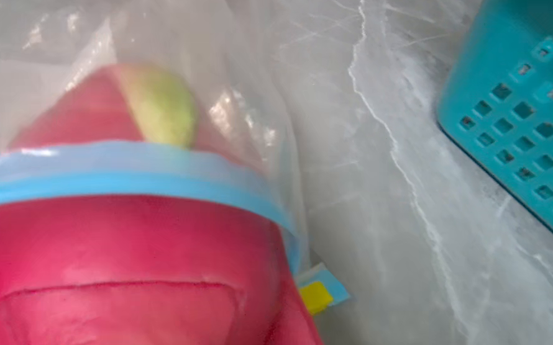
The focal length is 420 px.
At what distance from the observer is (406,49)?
0.918 feet

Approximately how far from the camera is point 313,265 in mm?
209

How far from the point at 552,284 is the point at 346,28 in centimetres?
15.9

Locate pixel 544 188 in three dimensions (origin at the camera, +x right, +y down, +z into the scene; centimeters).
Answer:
(11.3, 1.0, 23.2)

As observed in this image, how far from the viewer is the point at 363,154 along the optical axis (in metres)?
0.243

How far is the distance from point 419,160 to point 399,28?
0.080 metres

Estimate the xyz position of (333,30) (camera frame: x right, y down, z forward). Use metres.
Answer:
(0.027, -0.073, 0.275)

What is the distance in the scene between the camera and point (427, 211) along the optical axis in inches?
9.28

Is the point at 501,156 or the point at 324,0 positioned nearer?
the point at 501,156

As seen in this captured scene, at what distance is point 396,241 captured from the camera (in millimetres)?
224

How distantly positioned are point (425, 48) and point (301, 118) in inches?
3.35

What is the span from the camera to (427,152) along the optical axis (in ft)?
0.824

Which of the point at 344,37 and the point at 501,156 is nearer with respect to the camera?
the point at 501,156

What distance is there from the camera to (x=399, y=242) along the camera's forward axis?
0.224 meters

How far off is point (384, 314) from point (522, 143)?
87 millimetres

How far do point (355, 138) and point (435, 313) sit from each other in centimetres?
8.9

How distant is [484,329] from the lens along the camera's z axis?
21.5 cm

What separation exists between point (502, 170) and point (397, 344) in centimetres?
9.2

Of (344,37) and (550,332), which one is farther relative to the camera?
(344,37)

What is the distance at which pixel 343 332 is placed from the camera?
198 mm

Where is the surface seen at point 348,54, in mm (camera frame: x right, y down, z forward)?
(35, -59, 270)
